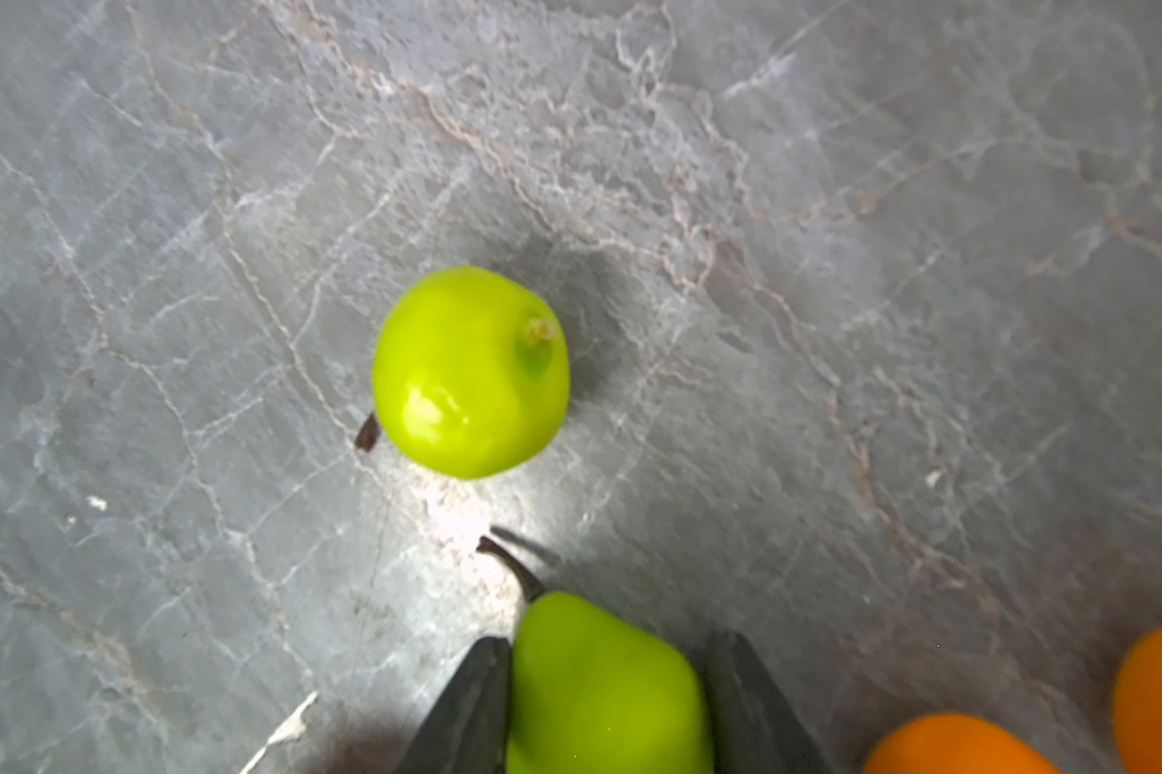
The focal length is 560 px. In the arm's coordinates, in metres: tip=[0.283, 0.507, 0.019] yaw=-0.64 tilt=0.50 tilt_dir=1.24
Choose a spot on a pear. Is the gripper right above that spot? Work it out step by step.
Pear: at (603, 720)
Going straight down, the gripper lands at: (610, 663)
Offset right in the picture ≈ 0.003 m
Offset up in the picture ≈ 0.003 m
Picture right, in the arm's axes = (cos(yaw), sin(yaw)) = (cos(-0.64), sin(-0.64)) = (0.802, -0.597)
Picture up, in the arm's axes = (-sin(yaw), cos(yaw)) = (0.597, 0.802)
Move = offset right × picture right + offset up × picture up = 0.003 × (0.802, -0.597) + 0.003 × (0.597, 0.802) = (0.004, 0.001) m
New position = tip + move = (0.283, 0.507) + (0.004, 0.001) = (0.287, 0.508) m
Length of the move = √(0.004² + 0.001²) = 0.004 m
Lined up (within 0.02 m)? 0.004 < 0.02, so yes
